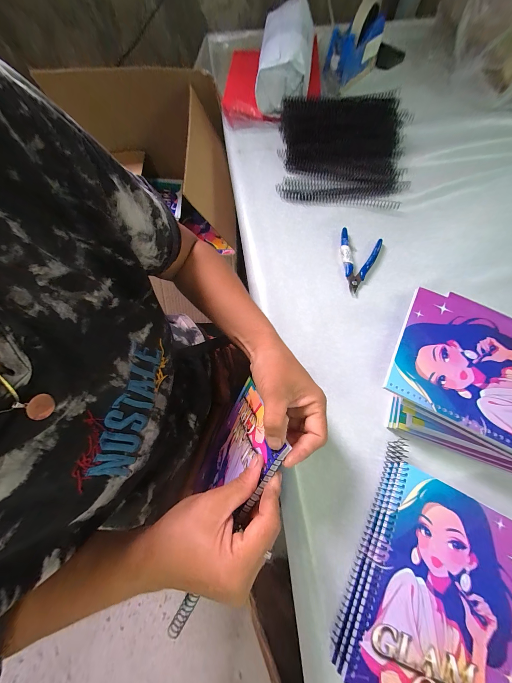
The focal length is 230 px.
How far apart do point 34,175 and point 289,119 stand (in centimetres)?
53.9

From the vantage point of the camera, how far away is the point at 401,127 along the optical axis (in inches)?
18.56

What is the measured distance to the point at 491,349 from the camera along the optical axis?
27.1 centimetres

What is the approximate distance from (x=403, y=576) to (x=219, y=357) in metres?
0.380

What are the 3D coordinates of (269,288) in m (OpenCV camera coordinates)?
(0.022, -0.087, 0.382)

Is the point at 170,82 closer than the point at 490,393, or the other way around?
the point at 490,393

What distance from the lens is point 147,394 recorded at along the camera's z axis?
0.844 feet

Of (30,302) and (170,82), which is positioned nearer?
(30,302)

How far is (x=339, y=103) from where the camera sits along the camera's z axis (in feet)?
1.440

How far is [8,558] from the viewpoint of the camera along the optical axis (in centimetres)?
16.1

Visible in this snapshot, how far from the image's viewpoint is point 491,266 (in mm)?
402

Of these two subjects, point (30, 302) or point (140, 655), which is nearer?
point (30, 302)

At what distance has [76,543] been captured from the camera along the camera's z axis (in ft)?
0.689

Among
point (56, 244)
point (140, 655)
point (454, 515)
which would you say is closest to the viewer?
point (56, 244)

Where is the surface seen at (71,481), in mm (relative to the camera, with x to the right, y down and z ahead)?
(-149, 113, 189)

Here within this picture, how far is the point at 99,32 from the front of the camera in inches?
25.35

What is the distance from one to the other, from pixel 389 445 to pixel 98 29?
47.50 inches

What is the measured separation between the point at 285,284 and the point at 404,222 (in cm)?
25.9

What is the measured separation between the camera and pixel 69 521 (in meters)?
0.198

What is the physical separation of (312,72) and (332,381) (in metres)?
0.664

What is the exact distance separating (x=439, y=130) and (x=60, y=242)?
2.565 ft

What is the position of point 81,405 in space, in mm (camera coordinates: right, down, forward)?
(-152, 56, 204)

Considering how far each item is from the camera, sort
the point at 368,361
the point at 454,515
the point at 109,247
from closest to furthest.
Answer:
1. the point at 109,247
2. the point at 454,515
3. the point at 368,361
